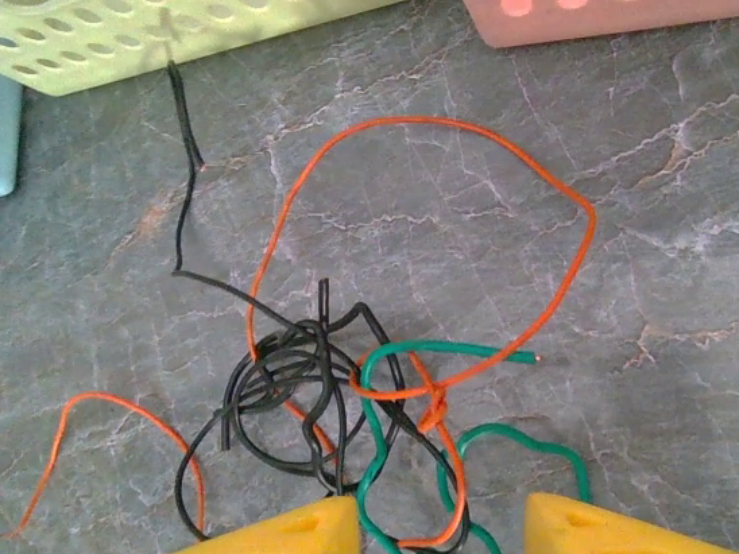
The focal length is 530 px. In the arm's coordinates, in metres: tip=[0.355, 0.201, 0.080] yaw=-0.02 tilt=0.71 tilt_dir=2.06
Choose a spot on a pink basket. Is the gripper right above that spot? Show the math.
Pink basket: at (507, 23)
Where the gripper would land: (522, 472)
Error right in the image ≈ 0.003 m
Error up in the image ≈ 0.127 m
Image right, in the arm's axes = (cos(yaw), sin(yaw)) = (cos(-0.02), sin(-0.02)) = (1.000, -0.020)
Image up, in the arm's axes = (-sin(yaw), cos(yaw)) = (0.020, 1.000)
Move = error right × image right + error up × image up = 0.003 × (1.000, -0.020) + 0.127 × (0.020, 1.000) = (0.006, 0.127) m
New position = tip + move = (0.355, 0.201) + (0.006, 0.127) = (0.361, 0.328) m
Length of the move = √(0.006² + 0.127²) = 0.127 m
Lined up (within 0.02 m)? 0.127 ≥ 0.02, so no
